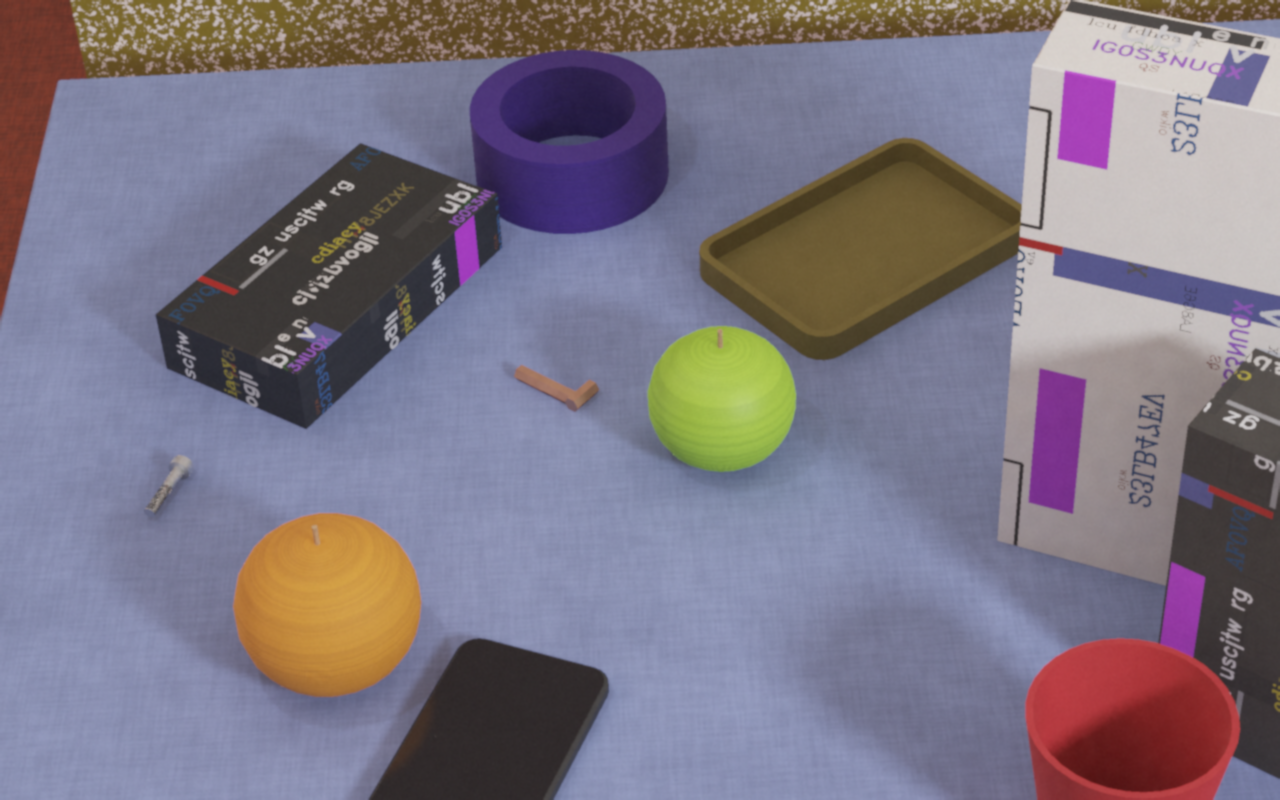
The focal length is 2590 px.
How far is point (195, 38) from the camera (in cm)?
168.1
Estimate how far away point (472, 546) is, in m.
1.251
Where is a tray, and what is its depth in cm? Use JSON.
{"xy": [862, 247], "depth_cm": 140.9}
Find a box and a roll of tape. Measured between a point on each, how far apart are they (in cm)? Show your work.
Box: pixel (330, 284), depth ≈ 134.6 cm
Roll of tape: pixel (570, 108), depth ≈ 148.9 cm
Gap in the image plane ≈ 16.2 cm
Depth gap = 148.9 − 134.6 = 14.3 cm
Total distance = √(gap in the image plane² + depth gap²) = √(16.2² + 14.3²) = 21.6 cm
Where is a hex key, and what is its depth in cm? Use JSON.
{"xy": [557, 388], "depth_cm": 132.4}
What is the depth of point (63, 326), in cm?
138.9
